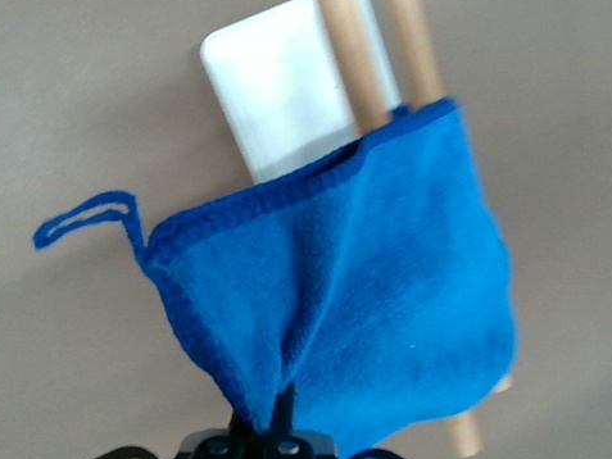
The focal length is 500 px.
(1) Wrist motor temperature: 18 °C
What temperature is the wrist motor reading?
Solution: 18 °C
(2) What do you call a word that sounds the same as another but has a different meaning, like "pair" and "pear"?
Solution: It is called a homophone.
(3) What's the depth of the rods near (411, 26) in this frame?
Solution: The camera is 32.6 cm from the rods near (411, 26).
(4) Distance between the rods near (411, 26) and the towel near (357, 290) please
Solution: The distance is about 20.2 cm.
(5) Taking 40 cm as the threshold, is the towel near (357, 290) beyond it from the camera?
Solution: no
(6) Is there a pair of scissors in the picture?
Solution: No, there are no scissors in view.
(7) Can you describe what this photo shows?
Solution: A blue cloth with a loop at one corner lies over two light wooden rods and part of a flat white object with rounded corners. They rest on a plain grayish-brown surface. Black gripper parts are visible at the bottom edge, close to the cloth.
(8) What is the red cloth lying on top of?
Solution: The cloth is blue, and it lies over wooden rods and a white object.
